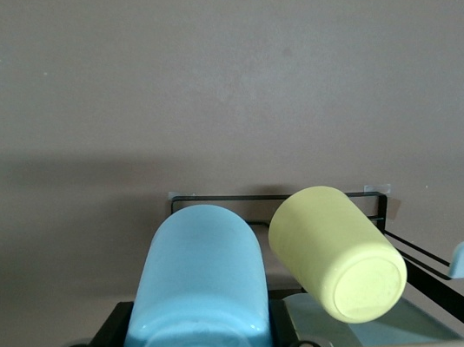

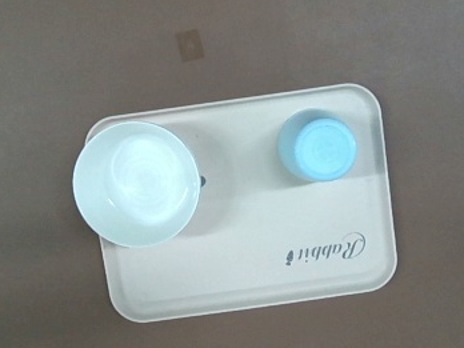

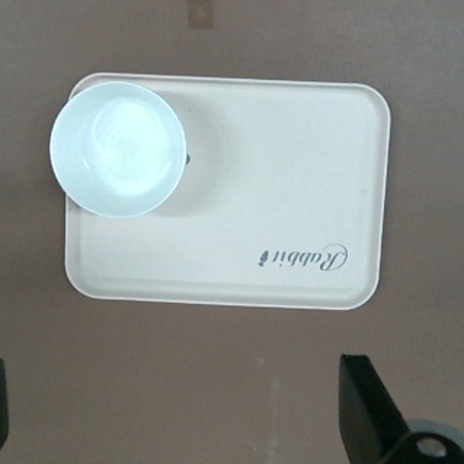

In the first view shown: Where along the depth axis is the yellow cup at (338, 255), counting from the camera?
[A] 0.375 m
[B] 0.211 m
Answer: B
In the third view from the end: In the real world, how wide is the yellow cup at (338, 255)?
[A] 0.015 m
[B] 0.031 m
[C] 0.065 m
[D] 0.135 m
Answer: C
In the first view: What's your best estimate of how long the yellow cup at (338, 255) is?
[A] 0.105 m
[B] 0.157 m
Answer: A
